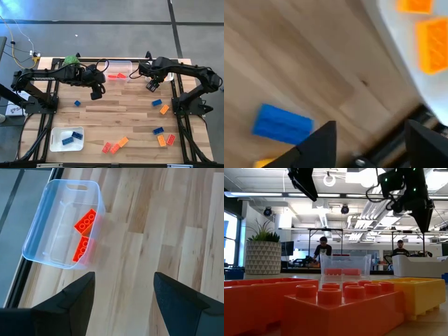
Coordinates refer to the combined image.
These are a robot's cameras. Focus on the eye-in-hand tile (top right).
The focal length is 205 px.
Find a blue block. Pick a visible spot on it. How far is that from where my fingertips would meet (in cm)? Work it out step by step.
Where the fingertips would meet: at (373, 127), depth ≈ 10.9 cm
Blue block: at (282, 124), depth ≈ 24.3 cm
Ahead = object depth - fingertip depth = 24.3 - 10.9 = 13.4 cm
Right of the fingertips ≈ -9.5 cm
Down from the fingertips ≈ 1.9 cm
Total distance = sqrt(ahead^2 + right^2 + down^2) = sqrt(13.4^2 + (-9.5)^2 + 1.9^2) = 16.5 cm
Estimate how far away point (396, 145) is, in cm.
30.2
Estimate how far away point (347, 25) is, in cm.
23.7
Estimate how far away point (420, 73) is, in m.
0.28
